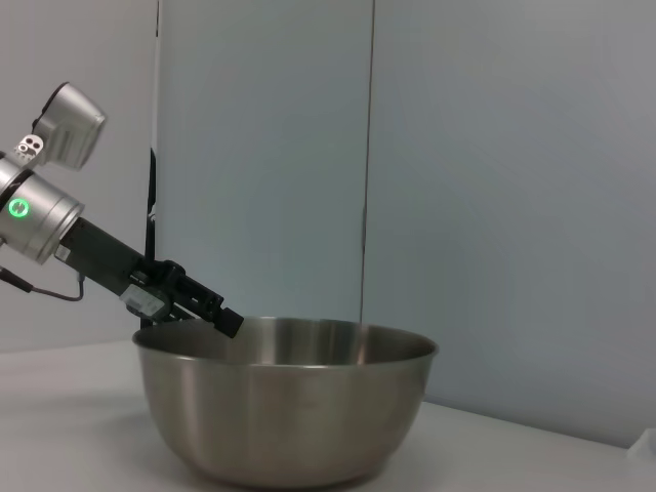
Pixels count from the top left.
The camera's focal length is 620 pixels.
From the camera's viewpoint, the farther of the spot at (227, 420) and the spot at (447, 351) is the spot at (447, 351).
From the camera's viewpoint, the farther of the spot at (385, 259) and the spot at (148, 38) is the spot at (148, 38).
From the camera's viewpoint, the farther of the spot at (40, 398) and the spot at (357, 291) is the spot at (357, 291).
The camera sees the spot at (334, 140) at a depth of 29.1 inches.
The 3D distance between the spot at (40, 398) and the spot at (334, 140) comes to 16.4 inches.
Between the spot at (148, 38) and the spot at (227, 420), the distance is 27.4 inches.
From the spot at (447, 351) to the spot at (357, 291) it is 5.1 inches.
